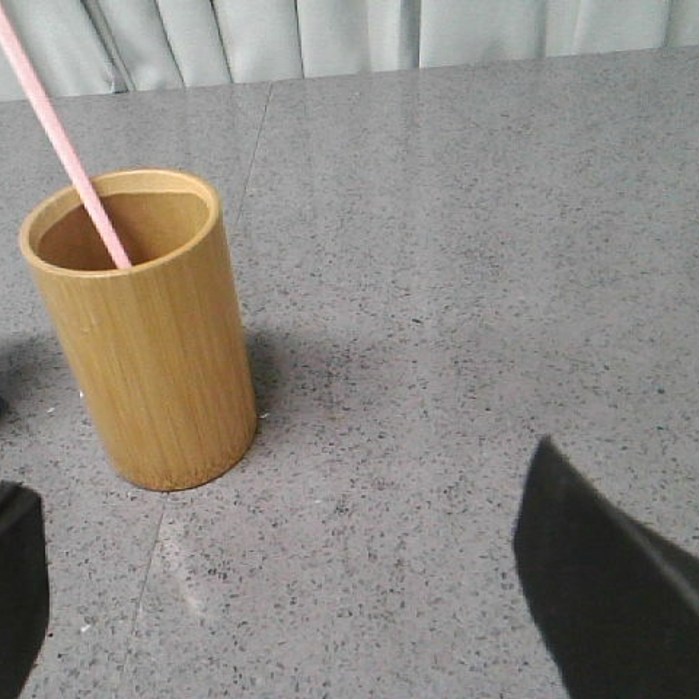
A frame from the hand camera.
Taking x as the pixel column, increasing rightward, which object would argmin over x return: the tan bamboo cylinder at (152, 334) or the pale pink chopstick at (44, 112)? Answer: the pale pink chopstick
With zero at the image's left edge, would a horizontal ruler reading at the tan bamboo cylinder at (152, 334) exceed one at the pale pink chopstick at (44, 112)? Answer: yes
